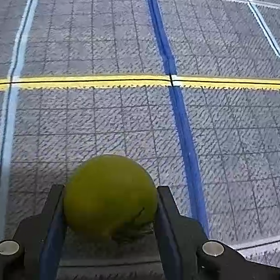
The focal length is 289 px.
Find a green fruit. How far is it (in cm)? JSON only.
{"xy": [110, 197], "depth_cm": 9.5}
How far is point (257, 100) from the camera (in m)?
0.180
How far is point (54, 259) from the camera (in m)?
0.084
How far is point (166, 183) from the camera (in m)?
0.147
